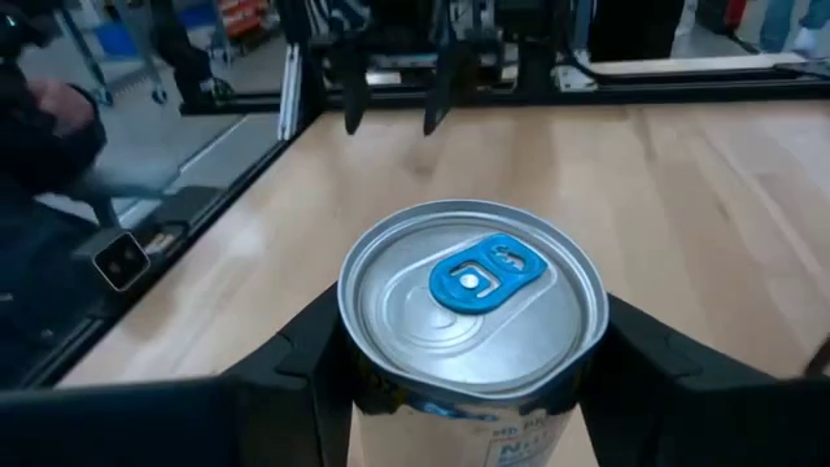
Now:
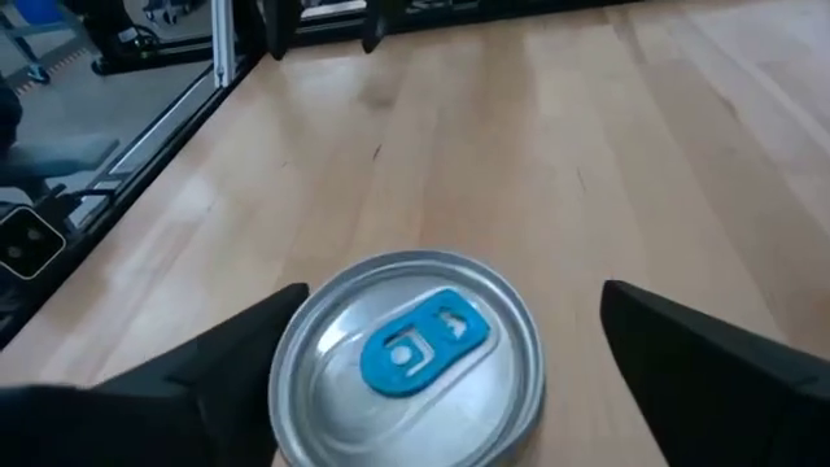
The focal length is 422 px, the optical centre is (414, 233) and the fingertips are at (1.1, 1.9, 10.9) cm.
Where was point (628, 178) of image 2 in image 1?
[628, 260]
